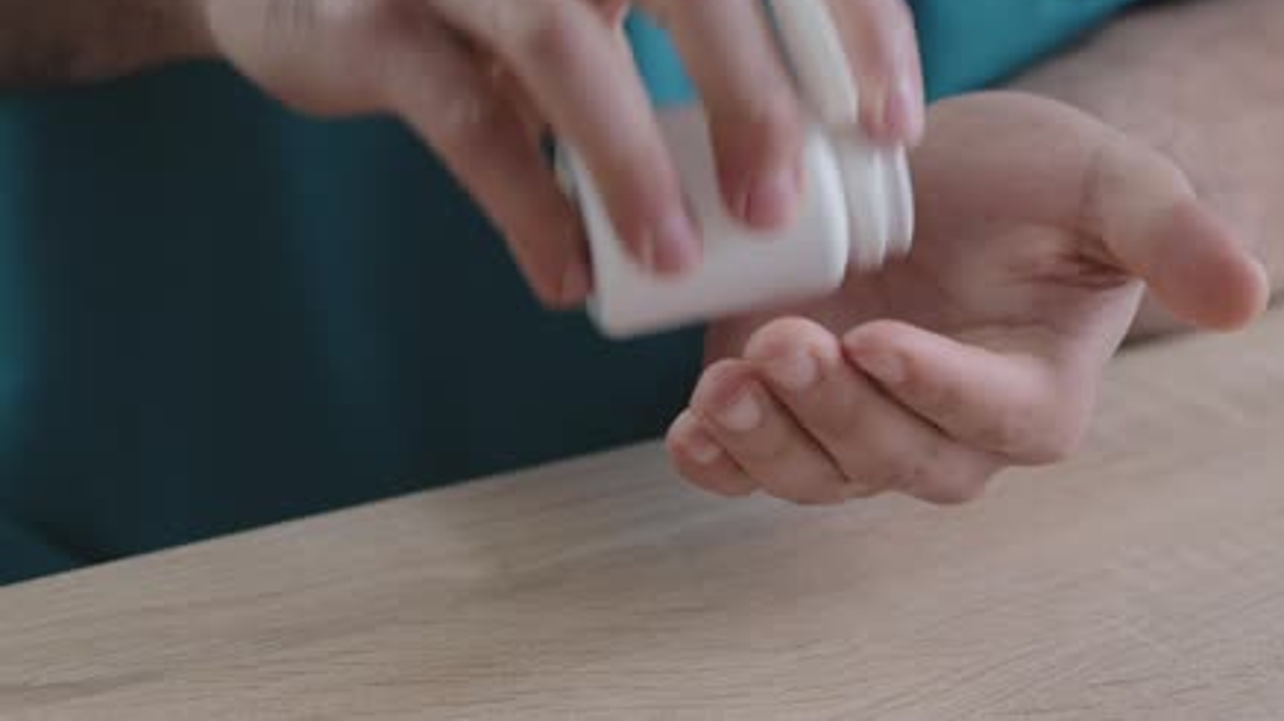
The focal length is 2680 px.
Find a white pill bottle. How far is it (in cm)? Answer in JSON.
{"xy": [734, 250], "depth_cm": 50.5}
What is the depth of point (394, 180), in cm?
74.0
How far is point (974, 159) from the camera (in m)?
0.591
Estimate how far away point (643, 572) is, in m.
0.562
